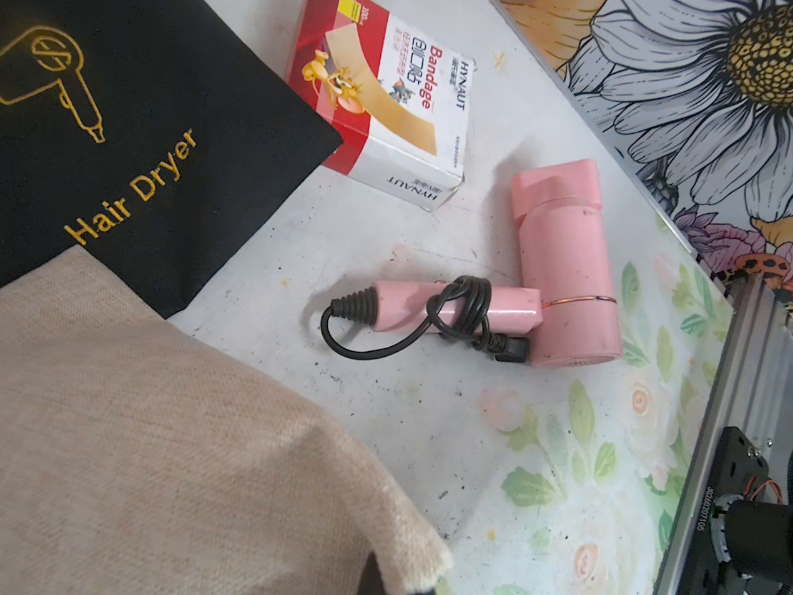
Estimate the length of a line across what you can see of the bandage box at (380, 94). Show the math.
True size: about 12.9 cm
Edge pixels: (293, 56), (466, 131)
Apparent size = sqrt((466 - 293)^2 + (131 - 56)^2) = 189 px
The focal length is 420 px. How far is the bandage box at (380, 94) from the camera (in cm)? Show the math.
Depth = focal length * true size / apparent size = 420 * 12.9 / 189 = 28.7 cm
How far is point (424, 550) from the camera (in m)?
0.09
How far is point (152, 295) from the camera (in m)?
0.24
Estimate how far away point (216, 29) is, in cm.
25.2
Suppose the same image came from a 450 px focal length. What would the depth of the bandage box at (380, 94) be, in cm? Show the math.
Depth = focal length * true size / apparent size = 450 * 12.9 / 189 = 30.7 cm
